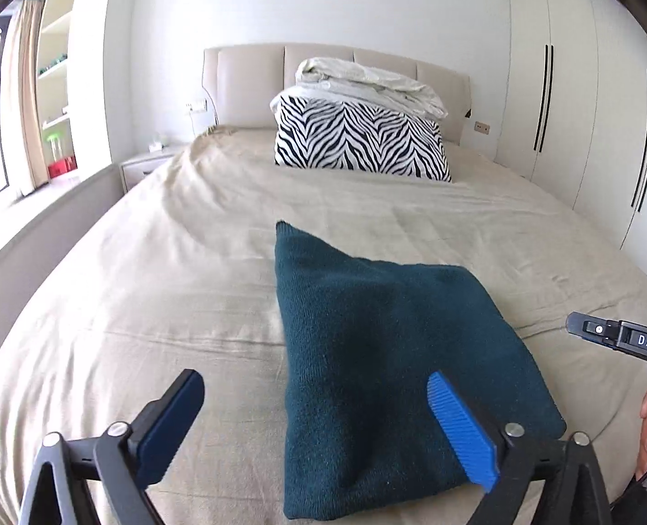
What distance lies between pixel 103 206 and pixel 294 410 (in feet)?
5.523

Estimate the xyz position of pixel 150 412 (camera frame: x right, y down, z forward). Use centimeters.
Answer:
(-6.1, 5.2, 7.5)

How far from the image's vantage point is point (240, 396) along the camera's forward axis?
0.627 ft

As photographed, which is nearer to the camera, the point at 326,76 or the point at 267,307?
the point at 267,307

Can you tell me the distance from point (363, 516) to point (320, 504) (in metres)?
0.043

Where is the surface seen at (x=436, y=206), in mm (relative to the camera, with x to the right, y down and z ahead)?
(258, -132, 601)

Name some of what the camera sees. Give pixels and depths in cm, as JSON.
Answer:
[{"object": "zebra-striped pillow", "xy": [359, 140], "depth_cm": 81.5}, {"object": "dark teal fleece garment", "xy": [386, 362], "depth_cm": 19.8}, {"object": "beige bed sheet", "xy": [154, 293], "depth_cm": 27.7}]

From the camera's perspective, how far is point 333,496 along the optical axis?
4.44 inches

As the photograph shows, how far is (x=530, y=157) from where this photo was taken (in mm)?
1671

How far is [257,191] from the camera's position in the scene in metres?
0.582

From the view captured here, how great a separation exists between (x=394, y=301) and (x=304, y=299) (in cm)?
8.5

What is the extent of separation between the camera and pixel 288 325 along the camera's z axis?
0.211 m

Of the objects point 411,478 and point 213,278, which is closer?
point 411,478

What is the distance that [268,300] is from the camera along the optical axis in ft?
0.951

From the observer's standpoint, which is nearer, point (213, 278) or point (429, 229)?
point (213, 278)

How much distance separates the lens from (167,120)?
155.5cm

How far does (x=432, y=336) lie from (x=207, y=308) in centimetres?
21.9

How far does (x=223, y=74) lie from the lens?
1363 millimetres
